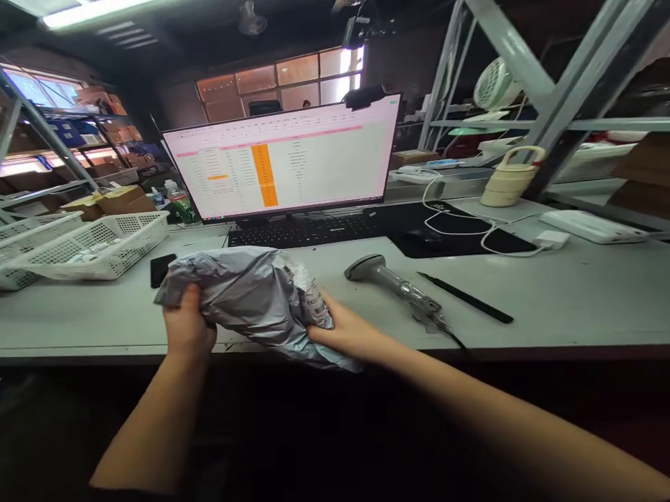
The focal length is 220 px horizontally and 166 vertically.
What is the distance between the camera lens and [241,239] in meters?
0.615

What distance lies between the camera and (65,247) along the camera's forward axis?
504 millimetres

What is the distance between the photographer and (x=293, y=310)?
295mm

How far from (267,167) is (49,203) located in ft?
4.711

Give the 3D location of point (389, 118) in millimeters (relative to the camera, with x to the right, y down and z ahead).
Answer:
(115, -398, 561)

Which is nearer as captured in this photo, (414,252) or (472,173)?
(414,252)

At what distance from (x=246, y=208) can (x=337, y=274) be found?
1.201 feet

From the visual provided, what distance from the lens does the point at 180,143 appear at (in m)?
0.440

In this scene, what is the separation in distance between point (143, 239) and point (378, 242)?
2.327 feet

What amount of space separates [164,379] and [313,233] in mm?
534

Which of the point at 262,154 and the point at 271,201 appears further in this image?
the point at 271,201

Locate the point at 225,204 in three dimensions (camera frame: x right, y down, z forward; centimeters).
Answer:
(-31.2, -18.3, 58.1)

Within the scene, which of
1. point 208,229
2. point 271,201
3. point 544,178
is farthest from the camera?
point 544,178

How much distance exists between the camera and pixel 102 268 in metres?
0.425

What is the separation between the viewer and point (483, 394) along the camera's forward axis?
273mm

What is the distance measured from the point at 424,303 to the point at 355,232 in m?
0.326

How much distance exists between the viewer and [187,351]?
220mm

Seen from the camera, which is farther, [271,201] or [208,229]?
[208,229]

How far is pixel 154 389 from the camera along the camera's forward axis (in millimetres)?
208

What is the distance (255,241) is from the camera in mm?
610

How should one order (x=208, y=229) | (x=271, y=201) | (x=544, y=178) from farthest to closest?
(x=544, y=178) → (x=208, y=229) → (x=271, y=201)

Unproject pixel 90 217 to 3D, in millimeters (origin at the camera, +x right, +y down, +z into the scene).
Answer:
(-972, -186, 633)

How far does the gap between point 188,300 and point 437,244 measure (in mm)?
575
